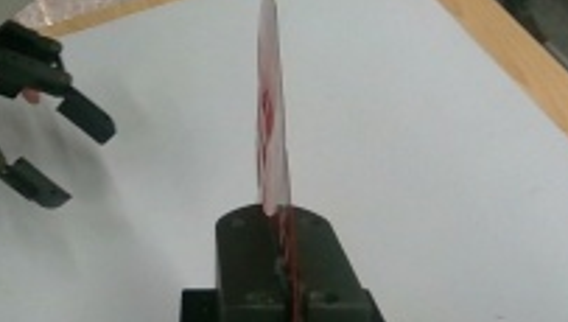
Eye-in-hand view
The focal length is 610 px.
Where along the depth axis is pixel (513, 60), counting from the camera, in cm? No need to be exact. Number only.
54

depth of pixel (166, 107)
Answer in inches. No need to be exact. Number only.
18

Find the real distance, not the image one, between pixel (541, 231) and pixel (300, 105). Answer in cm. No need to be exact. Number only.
19

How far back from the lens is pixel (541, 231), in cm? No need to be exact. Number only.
42

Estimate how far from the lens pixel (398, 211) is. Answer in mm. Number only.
426

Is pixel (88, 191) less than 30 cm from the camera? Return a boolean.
False

